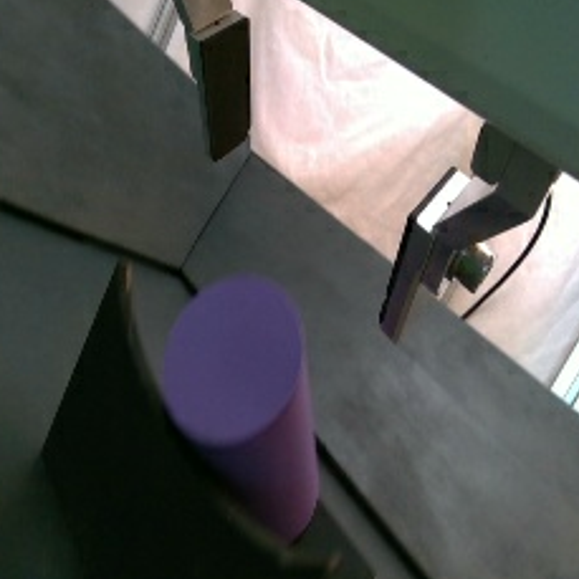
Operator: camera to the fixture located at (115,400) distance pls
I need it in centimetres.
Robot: 14.9 cm.
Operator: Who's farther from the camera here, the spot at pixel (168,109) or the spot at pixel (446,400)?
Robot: The spot at pixel (168,109), it's more distant.
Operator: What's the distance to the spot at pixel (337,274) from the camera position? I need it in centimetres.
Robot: That's 46.2 cm.
